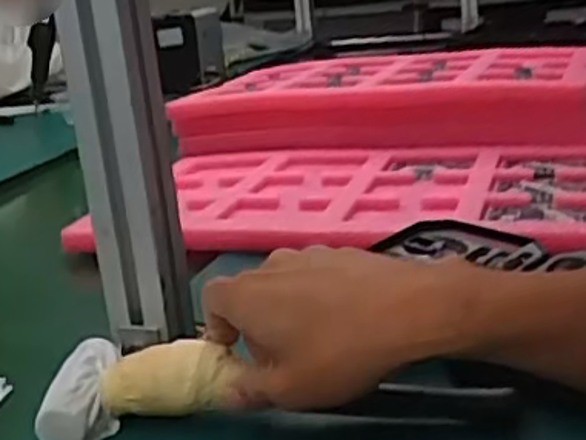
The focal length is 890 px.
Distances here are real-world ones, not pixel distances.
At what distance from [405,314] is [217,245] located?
1.300ft

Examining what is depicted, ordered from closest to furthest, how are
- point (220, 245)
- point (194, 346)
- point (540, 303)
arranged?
point (540, 303)
point (194, 346)
point (220, 245)

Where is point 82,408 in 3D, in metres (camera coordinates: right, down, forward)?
(-0.108, 0.097, 0.452)

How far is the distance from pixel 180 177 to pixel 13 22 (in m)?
0.89

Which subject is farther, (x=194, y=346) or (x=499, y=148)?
(x=499, y=148)

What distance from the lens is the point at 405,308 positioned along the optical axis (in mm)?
364

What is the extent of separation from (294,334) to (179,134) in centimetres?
75.0

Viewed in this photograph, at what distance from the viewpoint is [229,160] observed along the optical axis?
3.317ft

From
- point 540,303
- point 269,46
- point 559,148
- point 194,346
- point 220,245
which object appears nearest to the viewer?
point 540,303

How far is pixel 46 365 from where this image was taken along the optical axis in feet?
1.95

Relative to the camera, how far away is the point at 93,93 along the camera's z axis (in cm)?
47.7

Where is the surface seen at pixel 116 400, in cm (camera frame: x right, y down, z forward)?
(-9.4, 9.6, 46.7)

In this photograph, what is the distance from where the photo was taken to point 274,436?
1.526ft

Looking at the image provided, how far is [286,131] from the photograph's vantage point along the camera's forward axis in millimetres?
1032

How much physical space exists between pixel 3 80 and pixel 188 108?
2.420ft

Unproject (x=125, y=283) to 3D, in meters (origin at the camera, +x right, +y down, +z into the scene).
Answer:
(-0.101, 0.038, 0.530)

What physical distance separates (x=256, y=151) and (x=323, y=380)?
655mm

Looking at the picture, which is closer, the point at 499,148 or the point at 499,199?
the point at 499,199

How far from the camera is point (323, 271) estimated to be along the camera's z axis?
39.3cm

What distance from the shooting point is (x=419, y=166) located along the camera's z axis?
36.40 inches

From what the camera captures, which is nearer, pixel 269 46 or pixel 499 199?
pixel 499 199

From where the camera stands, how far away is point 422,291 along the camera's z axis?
37.0 centimetres

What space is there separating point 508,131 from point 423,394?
22.02 inches
